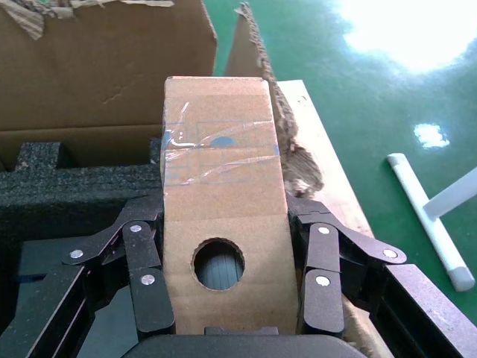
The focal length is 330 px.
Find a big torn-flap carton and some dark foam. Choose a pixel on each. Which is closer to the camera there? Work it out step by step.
Big torn-flap carton: at (71, 66), depth ≈ 28.7 cm
Dark foam: at (34, 194), depth ≈ 31.7 cm
Compare the depths: 28.7 < 31.7
Answer: big torn-flap carton
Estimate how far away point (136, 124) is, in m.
0.355
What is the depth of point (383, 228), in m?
1.222
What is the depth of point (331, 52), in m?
1.627
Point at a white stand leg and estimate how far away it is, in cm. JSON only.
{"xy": [426, 220], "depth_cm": 120.7}
